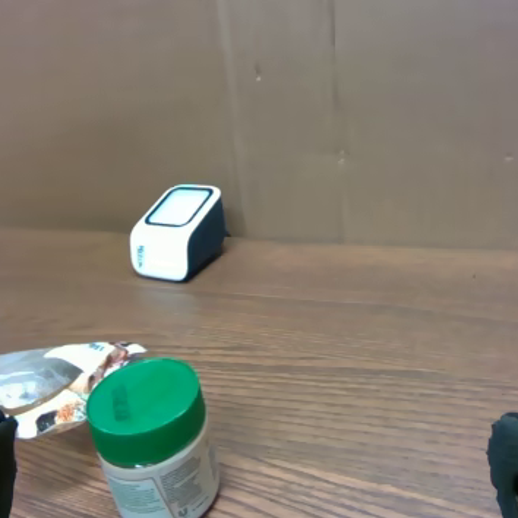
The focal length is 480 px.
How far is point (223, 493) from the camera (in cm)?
30.5
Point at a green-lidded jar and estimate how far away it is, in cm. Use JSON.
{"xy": [145, 407], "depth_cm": 26.4}
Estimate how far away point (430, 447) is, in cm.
32.2
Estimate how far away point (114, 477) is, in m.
0.264
